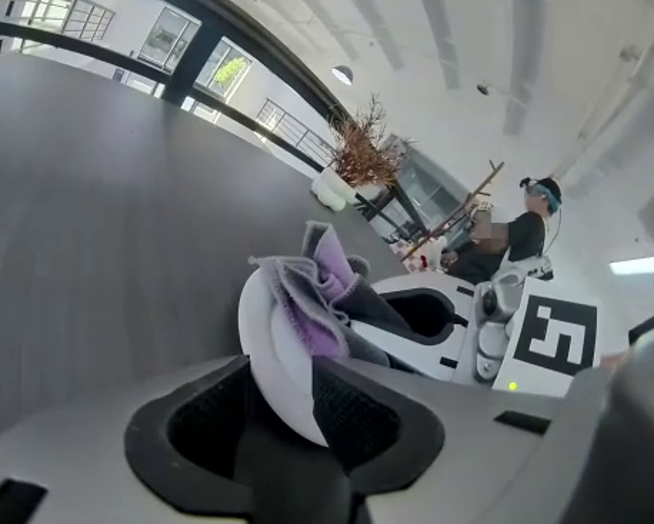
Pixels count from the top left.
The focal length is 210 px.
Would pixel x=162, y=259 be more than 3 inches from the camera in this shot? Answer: yes
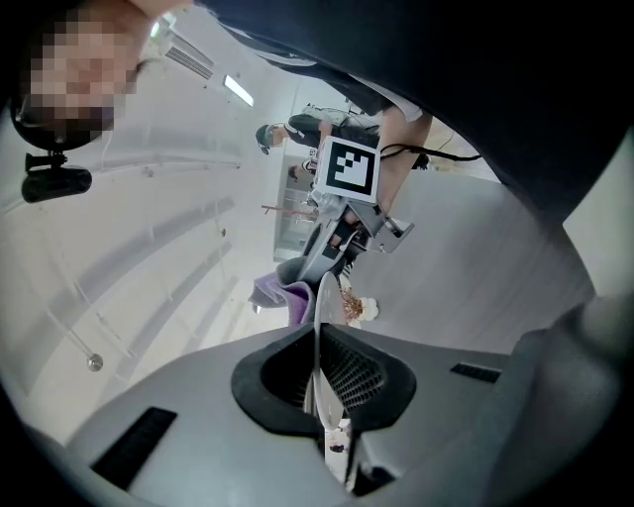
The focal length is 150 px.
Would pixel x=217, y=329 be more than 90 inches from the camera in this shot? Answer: yes
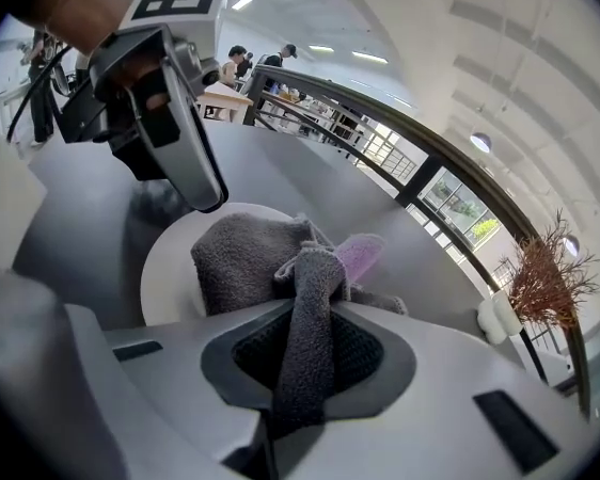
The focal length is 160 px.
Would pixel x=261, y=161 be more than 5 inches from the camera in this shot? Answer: yes
